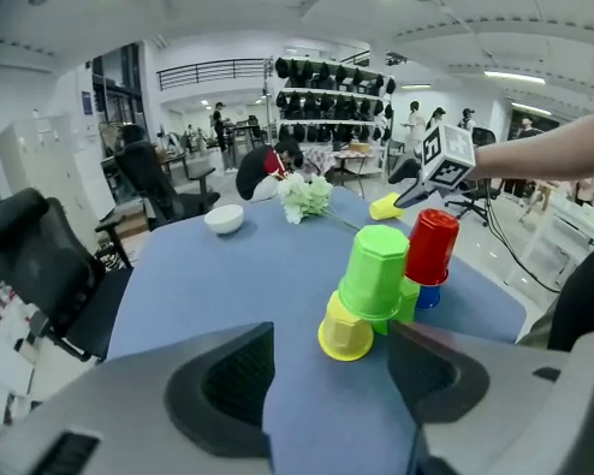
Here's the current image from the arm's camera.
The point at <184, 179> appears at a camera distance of 305.6 centimetres.
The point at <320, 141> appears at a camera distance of 242.9 centimetres.
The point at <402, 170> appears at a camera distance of 35.2 centimetres.
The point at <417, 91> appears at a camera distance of 340.6 centimetres.
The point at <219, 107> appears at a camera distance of 418.4 centimetres.
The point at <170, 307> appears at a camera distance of 29.5 centimetres.
